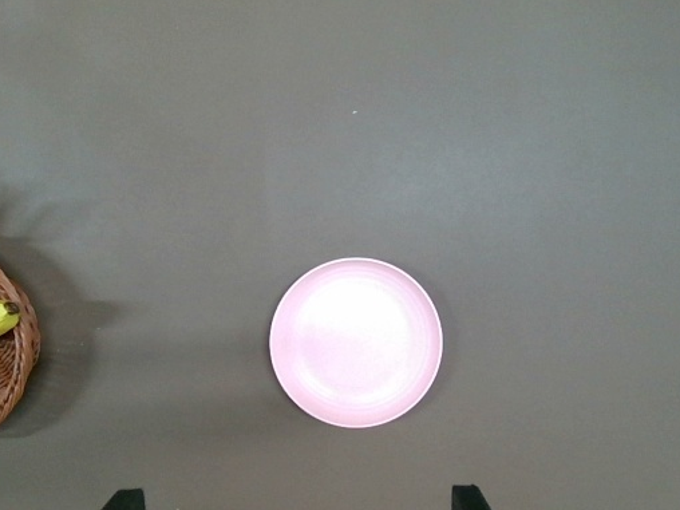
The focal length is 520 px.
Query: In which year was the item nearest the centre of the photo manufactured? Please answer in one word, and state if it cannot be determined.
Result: Indeterminable
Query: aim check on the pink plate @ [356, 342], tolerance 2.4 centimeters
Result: no
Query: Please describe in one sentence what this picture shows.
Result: The picture shows a round pink plate on a plain grey surface, with part of a woven basket holding something yellow at the left edge and two dark gripper tips at the bottom.
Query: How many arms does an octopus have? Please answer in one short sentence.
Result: An octopus has eight arms.
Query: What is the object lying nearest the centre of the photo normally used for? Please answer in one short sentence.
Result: It is normally used for serving or holding food.
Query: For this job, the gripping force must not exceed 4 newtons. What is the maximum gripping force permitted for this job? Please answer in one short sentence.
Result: The maximum permitted gripping force is 4 newtons.
